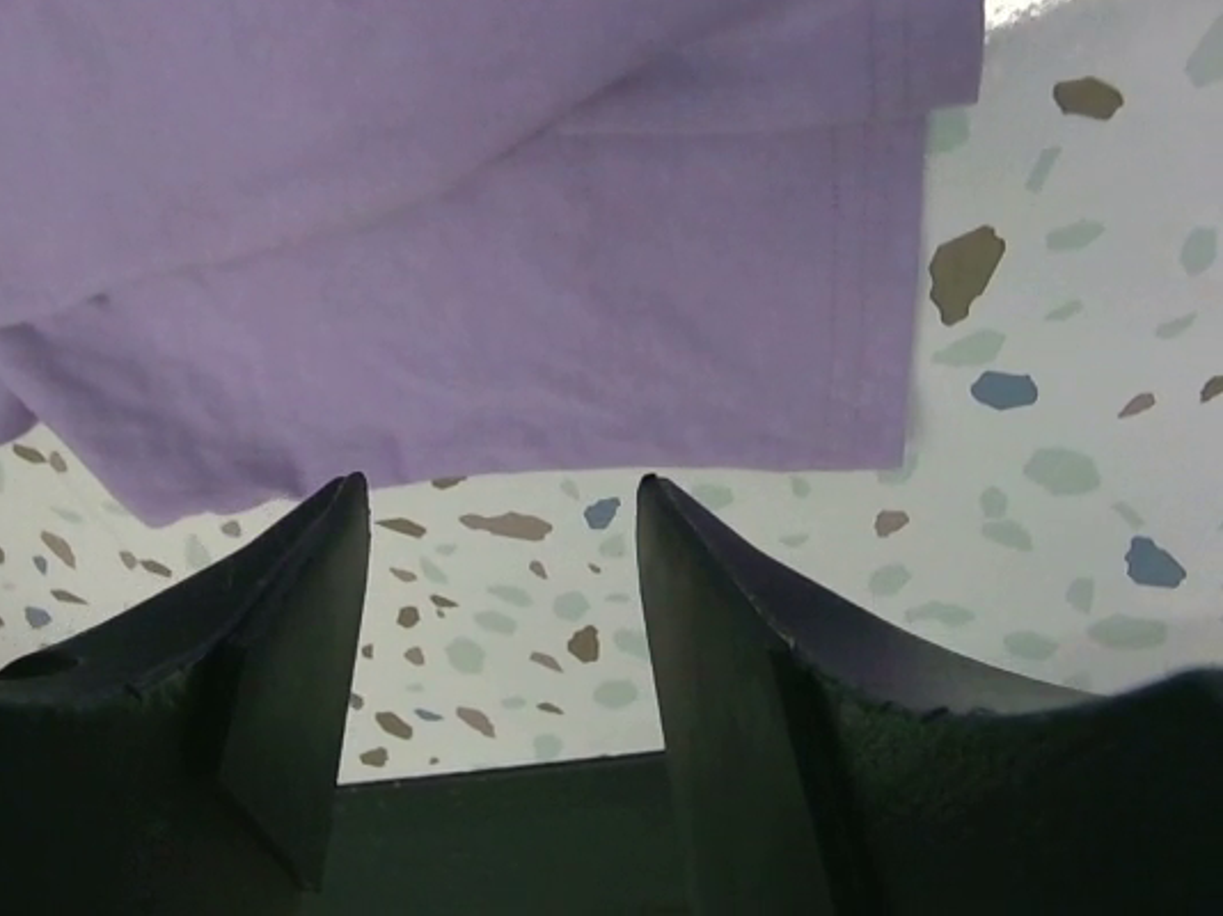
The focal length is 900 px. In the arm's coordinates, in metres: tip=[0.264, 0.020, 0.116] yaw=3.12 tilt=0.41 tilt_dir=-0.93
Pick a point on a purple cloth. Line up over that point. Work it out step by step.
Purple cloth: pixel (269, 152)
Spot straight below the gripper: (609, 246)
Offset right in the picture ~ -0.094 m
Offset up in the picture ~ 0.019 m
Picture right, in the arm's axes = (cos(yaw), sin(yaw)) = (cos(3.12), sin(3.12)) = (-1.000, 0.022)
Picture up, in the arm's axes = (-sin(yaw), cos(yaw)) = (-0.022, -1.000)
Move = offset right * picture right + offset up * picture up = -0.094 * (-1.000, 0.022) + 0.019 * (-0.022, -1.000) = (0.094, -0.021) m
Target = tip + move = (0.264, 0.020) + (0.094, -0.021) = (0.358, -0.001) m
Distance to move = sqrt(0.094**2 + (-0.021)**2) = 0.096 m
Lined up before moving (within 0.02 m)? 0.096 >= 0.02, so no
